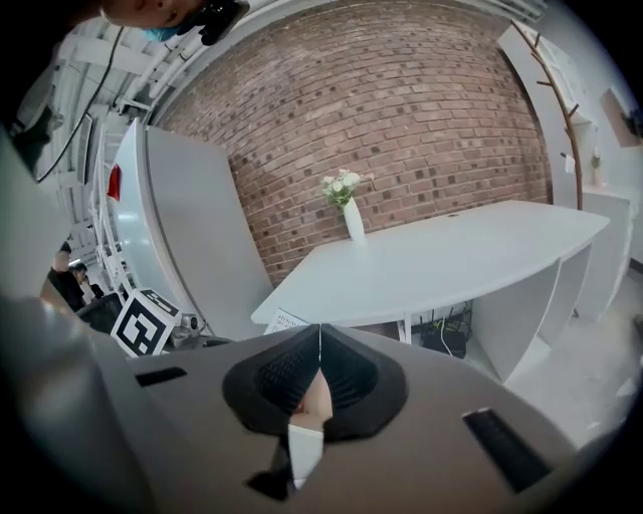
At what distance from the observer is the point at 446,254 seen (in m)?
0.316

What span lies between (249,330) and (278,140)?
0.992m

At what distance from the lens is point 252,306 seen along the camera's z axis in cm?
71.5

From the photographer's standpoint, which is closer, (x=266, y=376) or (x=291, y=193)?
(x=266, y=376)

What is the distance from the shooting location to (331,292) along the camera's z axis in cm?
33.5

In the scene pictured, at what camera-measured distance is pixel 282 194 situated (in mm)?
790

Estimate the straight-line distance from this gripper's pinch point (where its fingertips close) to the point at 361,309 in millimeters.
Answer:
154

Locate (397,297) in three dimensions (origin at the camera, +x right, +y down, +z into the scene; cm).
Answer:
(12.4, 7.2, 23.6)

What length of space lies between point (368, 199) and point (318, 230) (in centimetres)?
30.2

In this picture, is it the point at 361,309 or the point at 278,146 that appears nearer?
the point at 361,309

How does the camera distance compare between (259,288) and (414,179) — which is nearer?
(414,179)

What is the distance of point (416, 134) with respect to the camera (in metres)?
0.553

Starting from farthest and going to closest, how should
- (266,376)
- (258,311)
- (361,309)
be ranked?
(258,311), (361,309), (266,376)

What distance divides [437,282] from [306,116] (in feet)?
2.964

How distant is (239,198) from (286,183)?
33.6cm

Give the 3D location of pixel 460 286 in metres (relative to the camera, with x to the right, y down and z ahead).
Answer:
(0.222, 0.052, 0.194)

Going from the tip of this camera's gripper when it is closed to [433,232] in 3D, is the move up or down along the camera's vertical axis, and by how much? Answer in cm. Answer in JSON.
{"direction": "up", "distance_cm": 13.5}

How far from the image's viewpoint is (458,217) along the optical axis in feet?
1.762

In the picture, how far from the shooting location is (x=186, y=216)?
1.507ft

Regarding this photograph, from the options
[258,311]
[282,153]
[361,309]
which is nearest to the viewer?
[361,309]

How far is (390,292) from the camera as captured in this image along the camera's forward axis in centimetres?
25.7

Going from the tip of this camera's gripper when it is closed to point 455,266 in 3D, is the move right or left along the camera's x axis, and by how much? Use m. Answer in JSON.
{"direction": "right", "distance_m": 0.279}

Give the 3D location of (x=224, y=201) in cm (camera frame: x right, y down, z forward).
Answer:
(-49.7, -27.0, 67.0)

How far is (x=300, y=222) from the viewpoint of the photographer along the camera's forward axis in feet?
2.702

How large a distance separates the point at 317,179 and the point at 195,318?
2.464ft

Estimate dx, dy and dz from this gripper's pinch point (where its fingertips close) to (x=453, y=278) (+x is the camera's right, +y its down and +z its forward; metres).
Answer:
(0.238, -0.011, 0.114)

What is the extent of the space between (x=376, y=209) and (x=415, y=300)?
604 millimetres
